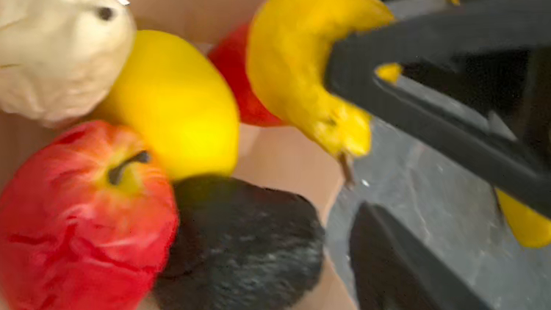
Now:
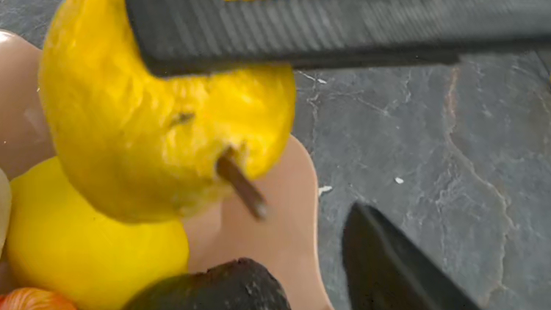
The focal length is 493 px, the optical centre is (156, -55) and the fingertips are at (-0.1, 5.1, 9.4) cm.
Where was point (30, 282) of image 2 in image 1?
[125, 122]
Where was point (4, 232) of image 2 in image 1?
[119, 74]
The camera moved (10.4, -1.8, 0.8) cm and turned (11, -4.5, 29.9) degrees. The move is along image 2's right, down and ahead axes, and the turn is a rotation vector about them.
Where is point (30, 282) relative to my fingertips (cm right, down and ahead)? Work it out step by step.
In image 1: (125, 122)
Lens distortion: small
Without the rotation = (125, 122) rotated by (-11, 4.5, -29.9) degrees = (288, 216)
Parallax in x = 288 - 30 = 258 px
Pixels from centre = 288 - 156 = 132 px
Depth = (focal length · move right - pixels from centre · move ahead) / parallax = (493 · 10.4 - 132 · 0.8) / 258 = (5127.2 - 105.6) / 258 = 5021.6 / 258 = 19.5 cm
Right of the camera ≈ -5.0 cm
Down from the camera ≈ 12.4 cm
From the fingertips = (right, down, depth) - fingertips = (-5.0, 12.4, 19.5) - (-0.1, 5.1, 9.4) = (-4.9, 7.3, 10.1) cm
Between the fingers? no
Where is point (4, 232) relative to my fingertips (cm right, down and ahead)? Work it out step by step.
In image 1: (119, 74)
Lens distortion: small
Without the rotation = (119, 74) rotated by (-11, 4.5, -29.9) degrees = (255, 169)
Parallax in x = 255 - 4 = 251 px
Pixels from centre = 255 - 156 = 99 px
Depth = (focal length · move right - pixels from centre · move ahead) / parallax = (493 · 10.4 - 99 · 0.8) / 251 = (5127.2 - 79.2) / 251 = 5048 / 251 = 20.1 cm
Right of the camera ≈ -6.2 cm
Down from the camera ≈ 10.9 cm
From the fingertips = (right, down, depth) - fingertips = (-6.2, 10.9, 20.1) - (-0.1, 5.1, 9.4) = (-6.1, 5.8, 10.7) cm
Between the fingers? no
